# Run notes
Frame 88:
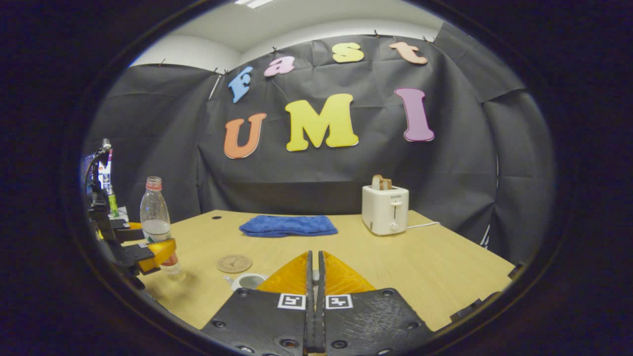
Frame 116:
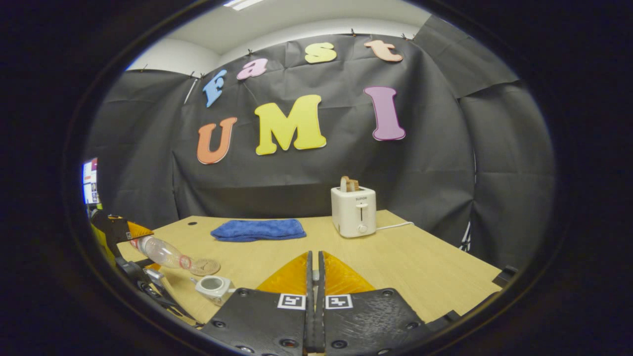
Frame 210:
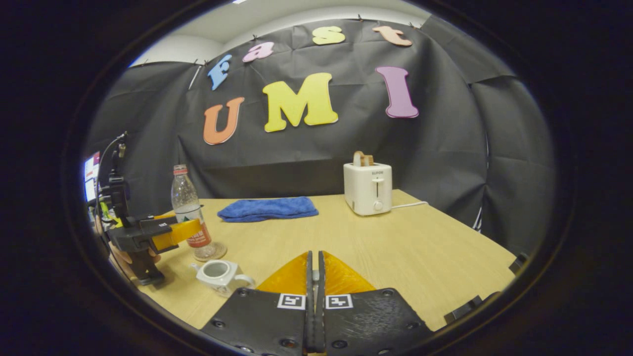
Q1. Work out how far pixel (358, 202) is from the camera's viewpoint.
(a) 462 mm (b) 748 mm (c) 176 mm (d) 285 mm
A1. (a) 462 mm

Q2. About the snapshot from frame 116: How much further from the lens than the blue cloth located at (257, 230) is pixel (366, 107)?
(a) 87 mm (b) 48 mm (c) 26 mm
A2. (a) 87 mm

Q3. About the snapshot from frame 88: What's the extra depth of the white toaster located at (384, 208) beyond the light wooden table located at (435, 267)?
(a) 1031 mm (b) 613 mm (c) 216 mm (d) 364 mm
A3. (c) 216 mm

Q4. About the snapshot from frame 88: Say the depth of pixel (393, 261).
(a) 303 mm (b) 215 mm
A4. (a) 303 mm

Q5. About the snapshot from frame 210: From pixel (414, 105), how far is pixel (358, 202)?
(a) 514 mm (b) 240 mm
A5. (a) 514 mm

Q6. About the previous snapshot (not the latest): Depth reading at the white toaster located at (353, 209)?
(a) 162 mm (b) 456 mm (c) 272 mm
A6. (b) 456 mm

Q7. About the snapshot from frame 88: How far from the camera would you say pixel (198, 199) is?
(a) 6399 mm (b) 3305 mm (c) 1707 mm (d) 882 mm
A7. (d) 882 mm

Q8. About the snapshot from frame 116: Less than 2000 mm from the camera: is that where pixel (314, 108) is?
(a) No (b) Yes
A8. (b) Yes

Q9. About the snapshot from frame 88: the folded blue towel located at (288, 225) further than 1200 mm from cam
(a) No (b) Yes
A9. (a) No

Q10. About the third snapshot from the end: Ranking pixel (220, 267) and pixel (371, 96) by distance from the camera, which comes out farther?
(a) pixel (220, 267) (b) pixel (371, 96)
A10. (b) pixel (371, 96)

